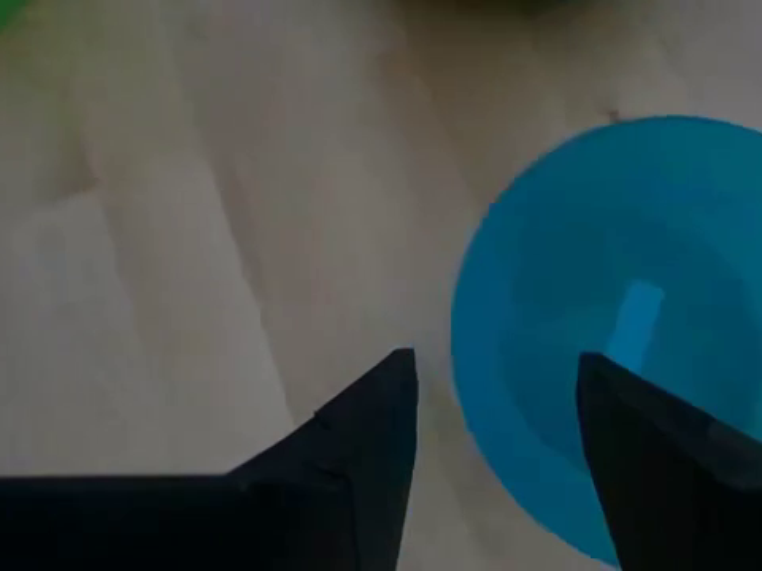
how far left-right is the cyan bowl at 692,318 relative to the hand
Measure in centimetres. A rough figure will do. right: 7 centimetres
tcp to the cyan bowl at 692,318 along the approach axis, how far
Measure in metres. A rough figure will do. 0.06 metres
